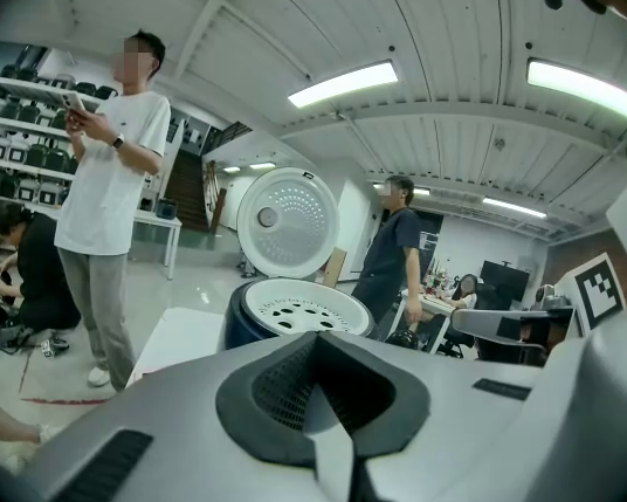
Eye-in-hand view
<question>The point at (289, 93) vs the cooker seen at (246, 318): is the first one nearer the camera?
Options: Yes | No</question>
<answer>No</answer>
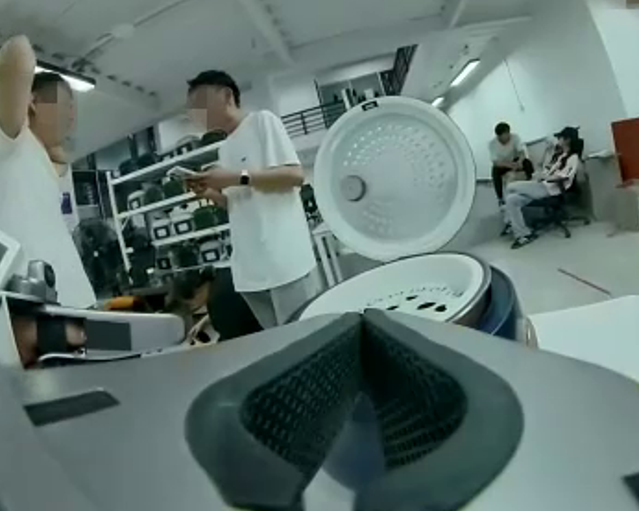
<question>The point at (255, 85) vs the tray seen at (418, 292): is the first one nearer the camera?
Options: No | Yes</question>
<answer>No</answer>
